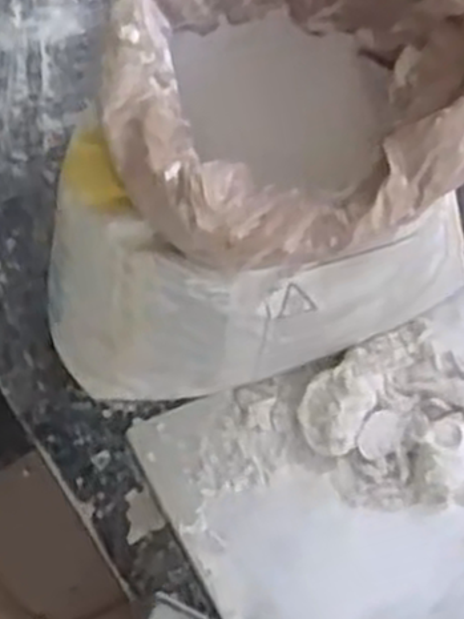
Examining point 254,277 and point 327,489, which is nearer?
point 254,277

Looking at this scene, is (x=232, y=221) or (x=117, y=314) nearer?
(x=232, y=221)

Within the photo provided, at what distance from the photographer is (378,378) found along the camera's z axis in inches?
31.51

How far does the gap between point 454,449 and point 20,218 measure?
0.425m

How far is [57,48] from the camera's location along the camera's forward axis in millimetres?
1054

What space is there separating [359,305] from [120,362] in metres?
0.184

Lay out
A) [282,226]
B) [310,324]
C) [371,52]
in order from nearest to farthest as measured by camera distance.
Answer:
[282,226] < [310,324] < [371,52]

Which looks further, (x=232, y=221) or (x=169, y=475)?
(x=169, y=475)

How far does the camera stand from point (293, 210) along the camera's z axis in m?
0.639

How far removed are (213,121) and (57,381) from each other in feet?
0.856

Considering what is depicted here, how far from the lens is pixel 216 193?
25.50 inches

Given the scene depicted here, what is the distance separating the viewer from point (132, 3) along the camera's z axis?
0.721 m

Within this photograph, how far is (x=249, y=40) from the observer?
2.881 ft

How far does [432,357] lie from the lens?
83.4 cm

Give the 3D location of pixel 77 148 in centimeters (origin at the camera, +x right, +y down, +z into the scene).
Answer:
(-11.1, -11.5, 75.7)

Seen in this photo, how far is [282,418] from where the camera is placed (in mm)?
816

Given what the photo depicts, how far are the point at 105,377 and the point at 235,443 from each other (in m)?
0.115

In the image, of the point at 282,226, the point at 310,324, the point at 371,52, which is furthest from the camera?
the point at 371,52

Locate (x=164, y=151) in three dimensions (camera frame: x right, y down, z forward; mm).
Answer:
(-43, -98, 662)

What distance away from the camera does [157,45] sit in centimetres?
72.2

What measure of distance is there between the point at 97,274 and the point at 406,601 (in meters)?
0.314

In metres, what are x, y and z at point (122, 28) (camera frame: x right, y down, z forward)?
(-0.073, -0.186, 0.710)

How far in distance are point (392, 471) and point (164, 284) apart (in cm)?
22.6
